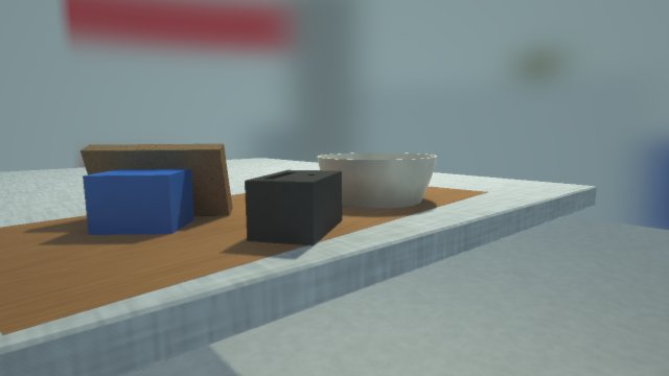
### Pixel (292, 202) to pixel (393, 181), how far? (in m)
0.155

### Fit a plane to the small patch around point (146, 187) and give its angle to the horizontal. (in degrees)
90

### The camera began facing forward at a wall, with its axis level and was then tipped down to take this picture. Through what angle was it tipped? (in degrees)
8

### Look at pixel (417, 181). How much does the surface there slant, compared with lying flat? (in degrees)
72

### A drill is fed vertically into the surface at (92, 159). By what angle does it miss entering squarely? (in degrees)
71

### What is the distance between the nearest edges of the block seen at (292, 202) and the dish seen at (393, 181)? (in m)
0.051

